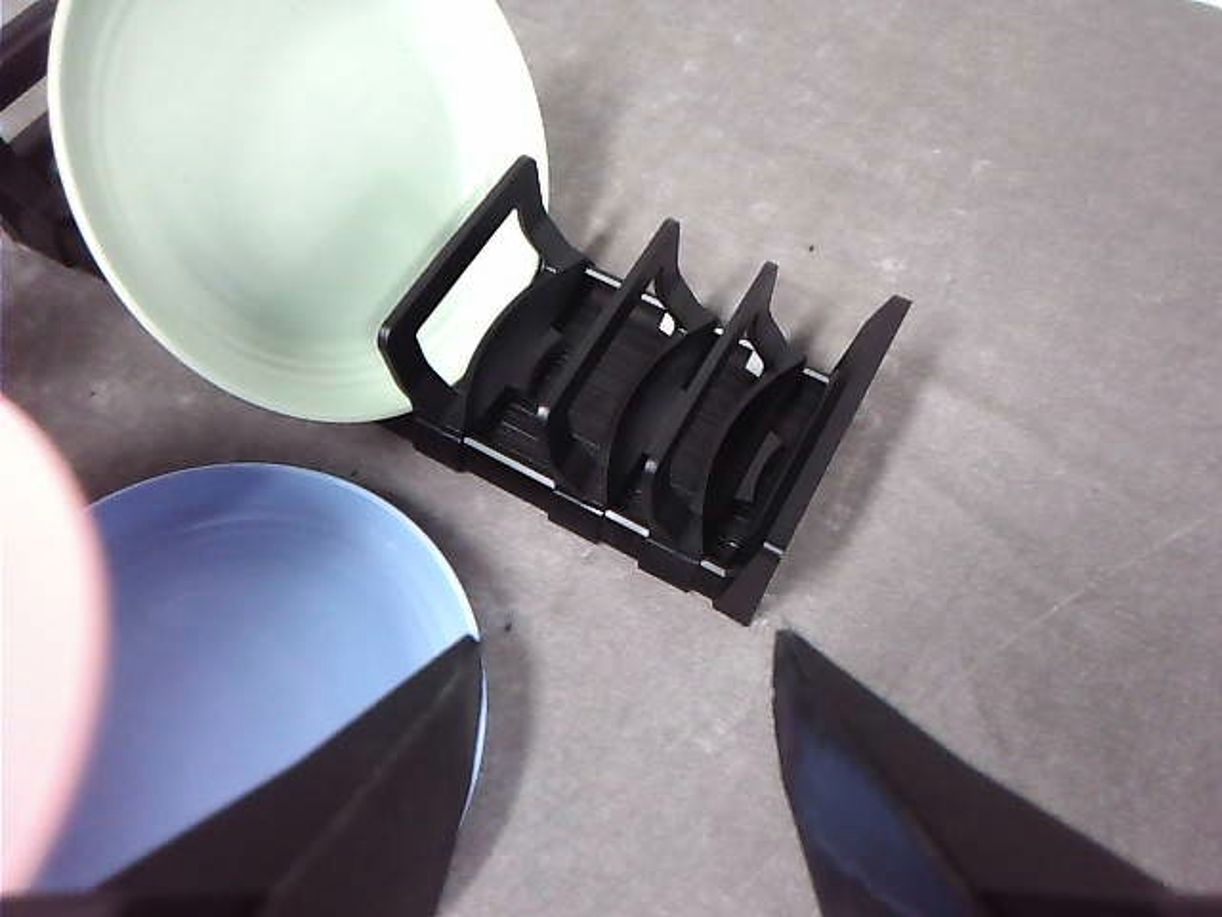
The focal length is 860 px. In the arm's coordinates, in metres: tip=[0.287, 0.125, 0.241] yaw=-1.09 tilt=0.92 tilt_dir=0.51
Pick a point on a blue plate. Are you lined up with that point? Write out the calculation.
Blue plate: at (231, 652)
Going straight down, the gripper lands at: (643, 854)
Offset right in the picture ≈ -0.155 m
Offset up in the picture ≈ 0.068 m
Picture right, in the arm's axes = (cos(yaw), sin(yaw)) = (cos(-1.09), sin(-1.09)) = (0.462, -0.887)
Picture up, in the arm's axes = (-sin(yaw), cos(yaw)) = (0.887, 0.462)
Move = offset right × picture right + offset up × picture up = -0.155 × (0.462, -0.887) + 0.068 × (0.887, 0.462) = (-0.011, 0.169) m
Target = tip + move = (0.287, 0.125) + (-0.011, 0.169) = (0.276, 0.294) m
Distance to move = √((-0.011)² + 0.169²) = 0.169 m
Lined up (within 0.02 m)? 0.169 ≥ 0.02, so no
